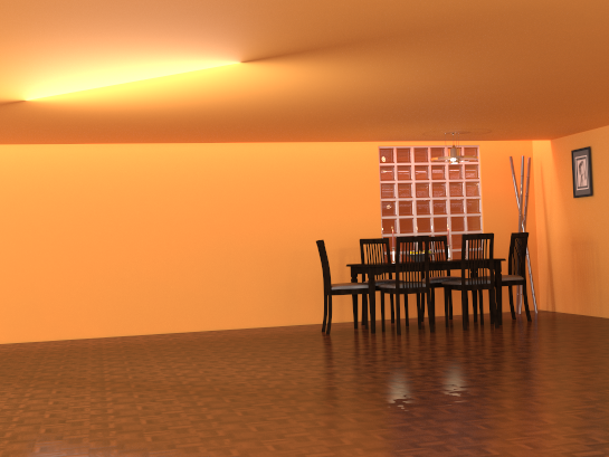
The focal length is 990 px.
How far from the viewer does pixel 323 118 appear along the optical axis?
7.56 metres

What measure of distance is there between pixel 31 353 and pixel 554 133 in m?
4.94

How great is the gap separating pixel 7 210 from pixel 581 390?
236 inches

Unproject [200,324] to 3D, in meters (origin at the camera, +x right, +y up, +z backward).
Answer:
(-0.96, -0.89, -9.39)

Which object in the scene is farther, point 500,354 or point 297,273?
point 297,273

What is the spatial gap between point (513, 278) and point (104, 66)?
4.71m

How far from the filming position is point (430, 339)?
7.58 m

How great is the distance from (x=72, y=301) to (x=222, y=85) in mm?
3931

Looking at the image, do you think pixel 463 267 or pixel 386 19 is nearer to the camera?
pixel 386 19

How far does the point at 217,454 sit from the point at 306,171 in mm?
6113

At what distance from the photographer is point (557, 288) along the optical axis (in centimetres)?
968

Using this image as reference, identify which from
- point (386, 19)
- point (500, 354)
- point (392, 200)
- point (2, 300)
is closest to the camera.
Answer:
point (386, 19)

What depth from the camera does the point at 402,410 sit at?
4401 millimetres

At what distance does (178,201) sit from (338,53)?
4631mm

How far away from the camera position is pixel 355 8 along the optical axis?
405 cm

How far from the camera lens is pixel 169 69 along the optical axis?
5351 mm

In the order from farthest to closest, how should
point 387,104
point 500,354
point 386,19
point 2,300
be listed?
point 2,300 → point 387,104 → point 500,354 → point 386,19

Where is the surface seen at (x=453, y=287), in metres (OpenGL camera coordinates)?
(1.27, -0.51, -8.41)

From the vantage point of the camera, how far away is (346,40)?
4.69 m

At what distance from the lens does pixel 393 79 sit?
585cm

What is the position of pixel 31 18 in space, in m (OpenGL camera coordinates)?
(-1.10, 0.86, -4.13)

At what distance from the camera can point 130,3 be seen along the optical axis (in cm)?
392

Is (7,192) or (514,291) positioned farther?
(514,291)
